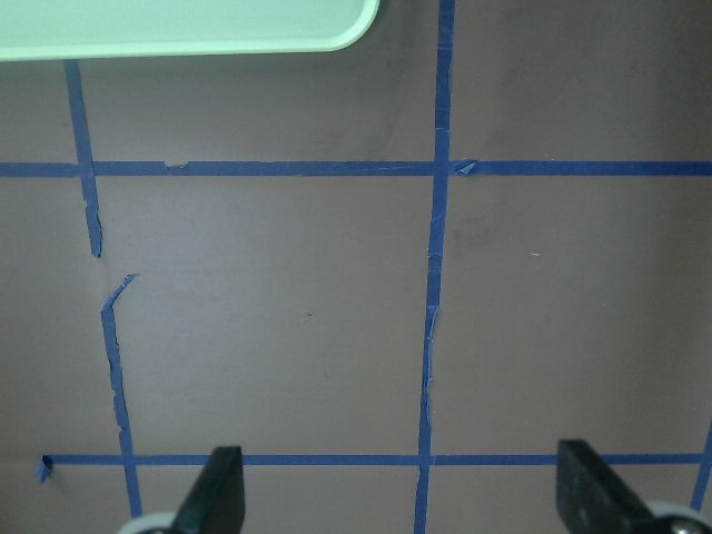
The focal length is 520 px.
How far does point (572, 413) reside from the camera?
1.364ft

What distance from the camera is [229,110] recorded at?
34.3 centimetres

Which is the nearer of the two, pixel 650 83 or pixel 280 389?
pixel 650 83

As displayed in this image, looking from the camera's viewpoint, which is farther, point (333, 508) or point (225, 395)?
point (333, 508)

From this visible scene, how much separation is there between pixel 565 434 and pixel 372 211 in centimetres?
24.4

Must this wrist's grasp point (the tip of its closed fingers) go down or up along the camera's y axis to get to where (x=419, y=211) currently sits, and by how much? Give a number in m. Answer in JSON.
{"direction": "up", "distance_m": 0.098}

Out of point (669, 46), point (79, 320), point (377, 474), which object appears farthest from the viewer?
point (377, 474)

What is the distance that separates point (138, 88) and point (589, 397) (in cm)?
40.2

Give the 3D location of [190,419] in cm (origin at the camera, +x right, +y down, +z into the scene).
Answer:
(-13.4, 12.2, 41.6)

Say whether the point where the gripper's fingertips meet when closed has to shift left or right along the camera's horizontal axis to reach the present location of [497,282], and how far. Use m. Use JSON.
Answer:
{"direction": "right", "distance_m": 0.091}

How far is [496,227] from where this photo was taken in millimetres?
368

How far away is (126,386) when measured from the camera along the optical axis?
16.00 inches

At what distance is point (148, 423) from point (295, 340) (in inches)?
5.57

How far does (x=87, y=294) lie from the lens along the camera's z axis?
382 mm

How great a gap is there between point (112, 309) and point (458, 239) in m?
0.261

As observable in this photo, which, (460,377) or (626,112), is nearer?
(626,112)

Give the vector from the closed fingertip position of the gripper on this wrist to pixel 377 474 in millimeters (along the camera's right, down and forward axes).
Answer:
(5, 115, 273)

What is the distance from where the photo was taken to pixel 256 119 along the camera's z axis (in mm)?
344

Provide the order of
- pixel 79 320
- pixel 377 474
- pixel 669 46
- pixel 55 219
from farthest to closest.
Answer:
1. pixel 377 474
2. pixel 79 320
3. pixel 55 219
4. pixel 669 46

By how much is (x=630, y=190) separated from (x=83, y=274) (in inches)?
15.57

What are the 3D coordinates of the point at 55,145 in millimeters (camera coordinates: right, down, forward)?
(-205, -84, 349)

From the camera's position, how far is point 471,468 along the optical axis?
43.2 cm

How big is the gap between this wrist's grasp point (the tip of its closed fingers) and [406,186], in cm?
23.0

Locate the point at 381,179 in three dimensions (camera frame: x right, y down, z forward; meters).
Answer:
(0.016, -0.062, 0.357)

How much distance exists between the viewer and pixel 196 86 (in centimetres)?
33.8

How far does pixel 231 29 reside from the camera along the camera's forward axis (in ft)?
1.068

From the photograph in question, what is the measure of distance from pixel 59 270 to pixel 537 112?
355 mm
